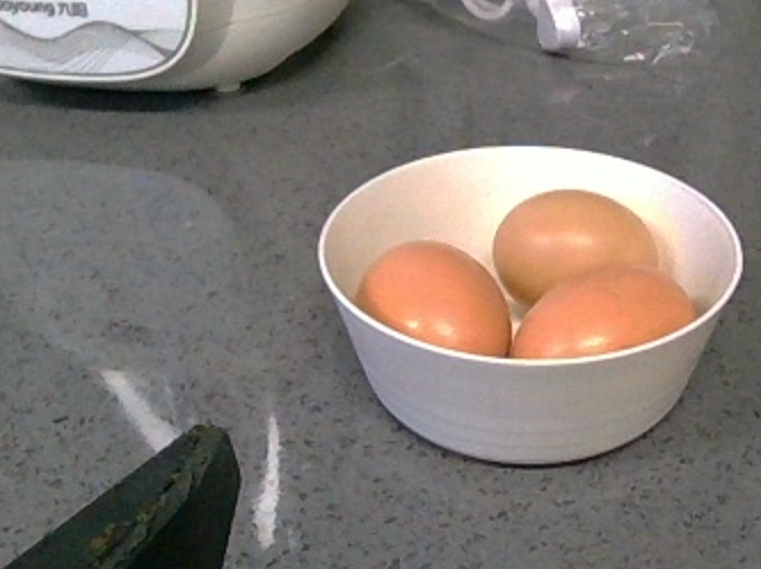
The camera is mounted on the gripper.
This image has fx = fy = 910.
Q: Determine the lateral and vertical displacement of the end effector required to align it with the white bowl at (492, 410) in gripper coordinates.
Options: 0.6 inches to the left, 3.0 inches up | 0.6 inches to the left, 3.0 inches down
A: 0.6 inches to the left, 3.0 inches down
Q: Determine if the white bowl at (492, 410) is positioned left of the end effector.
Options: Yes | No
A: Yes
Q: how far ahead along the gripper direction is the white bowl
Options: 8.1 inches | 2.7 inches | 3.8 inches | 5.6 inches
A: 3.8 inches
